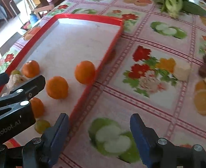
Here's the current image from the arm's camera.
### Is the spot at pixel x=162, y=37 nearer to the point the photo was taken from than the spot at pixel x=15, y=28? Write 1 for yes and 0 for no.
1

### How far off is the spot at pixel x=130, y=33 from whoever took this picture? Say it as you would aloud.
twenty-five centimetres

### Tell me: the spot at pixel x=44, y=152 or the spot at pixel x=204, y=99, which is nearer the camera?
the spot at pixel x=44, y=152

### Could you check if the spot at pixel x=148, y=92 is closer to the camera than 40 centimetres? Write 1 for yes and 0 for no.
1

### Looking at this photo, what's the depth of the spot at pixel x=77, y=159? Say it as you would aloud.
fifteen centimetres

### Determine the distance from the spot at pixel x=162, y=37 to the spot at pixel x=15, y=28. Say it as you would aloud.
two hundred ninety-six centimetres

